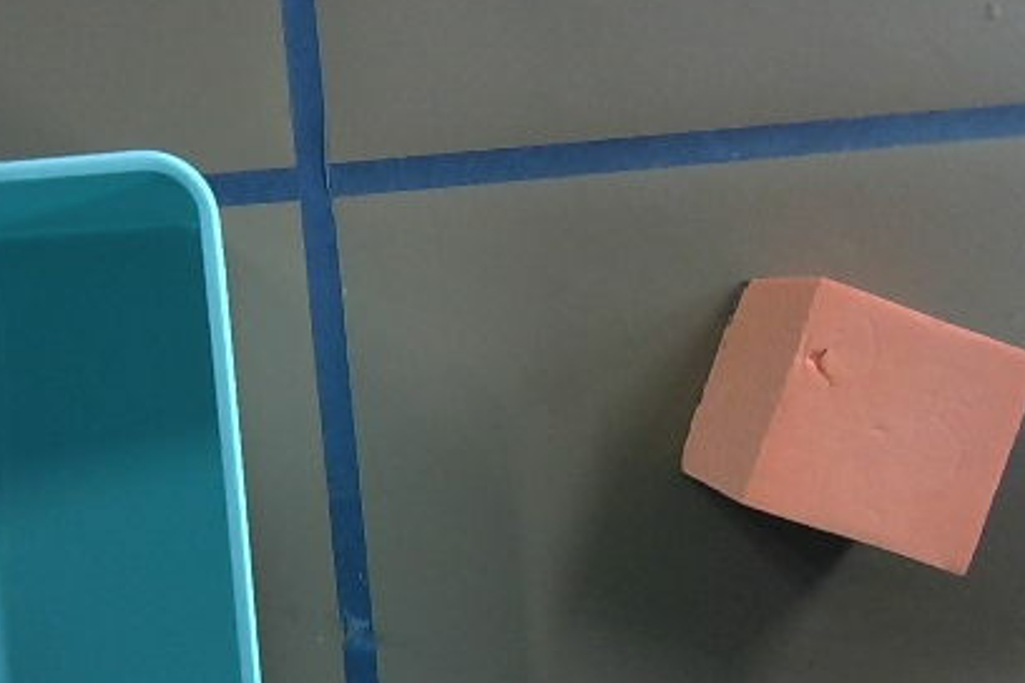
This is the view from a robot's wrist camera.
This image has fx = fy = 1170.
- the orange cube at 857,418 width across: 79mm
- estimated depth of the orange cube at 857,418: 297mm
